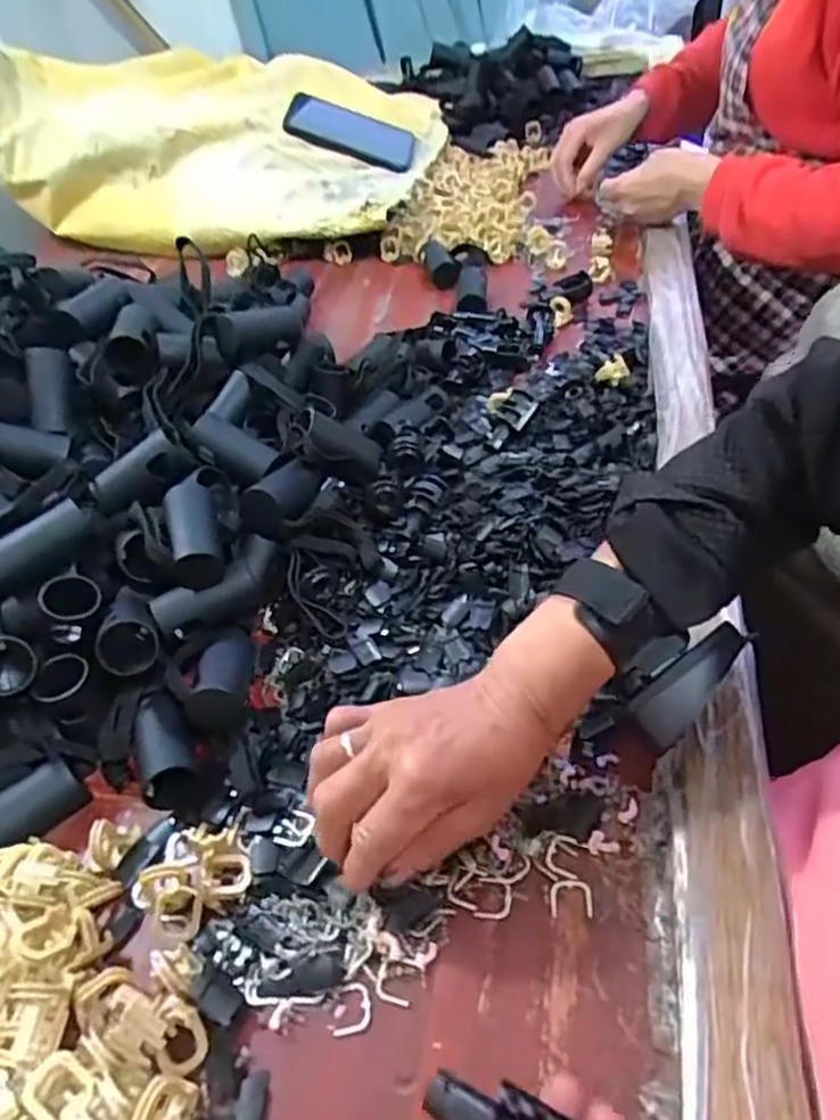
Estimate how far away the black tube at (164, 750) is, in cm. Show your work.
Endpoints: (150, 693), (177, 809)
Actual size ≈ 6.6 cm
Size in pixels = sqrt((177 - 150)^2 + (809 - 693)^2) = 119 px
Focal length ≈ 710 px
Distance from the camera = focal length * actual size / size in pixels = 710 * 6.6 / 119 = 39.4 cm
